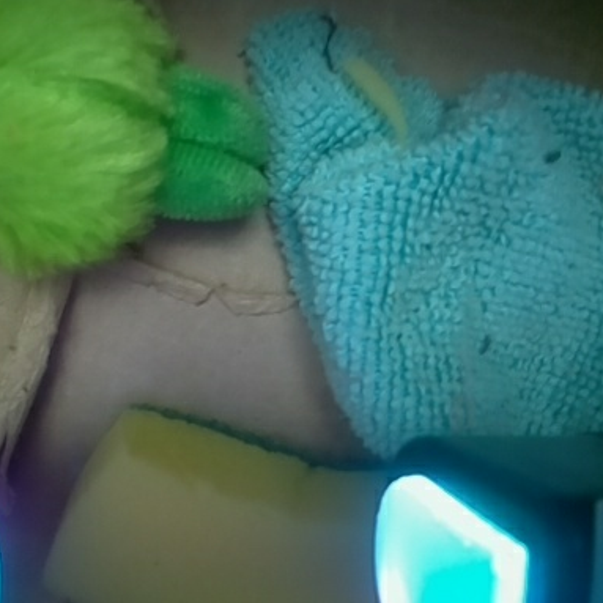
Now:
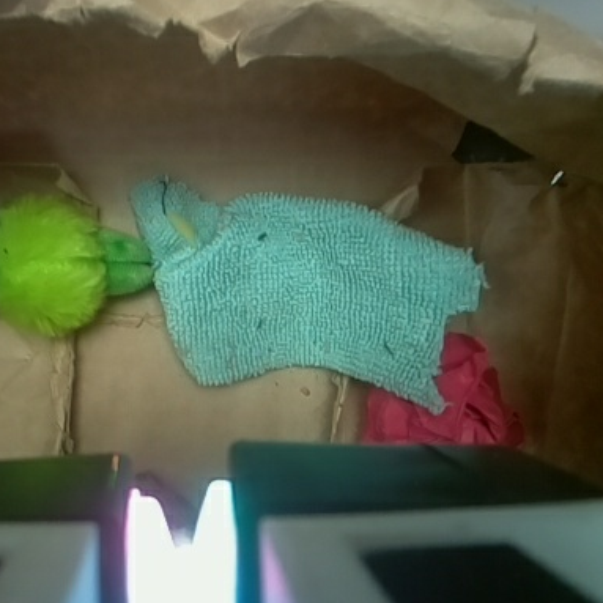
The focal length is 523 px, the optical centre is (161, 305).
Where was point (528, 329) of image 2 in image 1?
out of view
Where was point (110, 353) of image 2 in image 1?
[134, 340]
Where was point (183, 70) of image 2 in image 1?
out of view
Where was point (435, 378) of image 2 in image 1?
out of view
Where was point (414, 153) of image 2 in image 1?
out of view
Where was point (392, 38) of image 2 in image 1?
out of view
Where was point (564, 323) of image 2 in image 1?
out of view
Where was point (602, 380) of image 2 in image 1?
out of view
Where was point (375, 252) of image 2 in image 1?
out of view
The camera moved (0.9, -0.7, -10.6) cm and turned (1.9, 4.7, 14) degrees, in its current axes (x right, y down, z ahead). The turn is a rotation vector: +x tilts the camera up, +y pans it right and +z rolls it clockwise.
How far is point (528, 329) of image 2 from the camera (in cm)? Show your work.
In image 1: out of view, so can't triangulate
Depth ~ 18.5 cm
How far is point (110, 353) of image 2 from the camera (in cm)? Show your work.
In image 1: (134, 340)
Lens distortion: small
With the camera's turn undone = (134, 340) rotated by (-1.9, -4.7, -14) degrees = (103, 368)
Disparity in y = 368 - 353 = 15 px
Pixels from centre = 368 - 305 = 63 px
Depth = (focal length * move down - pixels from centre * move ahead) / disparity = (523 * (-0.7) - 63 * (-10.6)) / 15 = (-366.1 - (-667.8)) / 15 = 301.7 / 15 = 20.1 cm
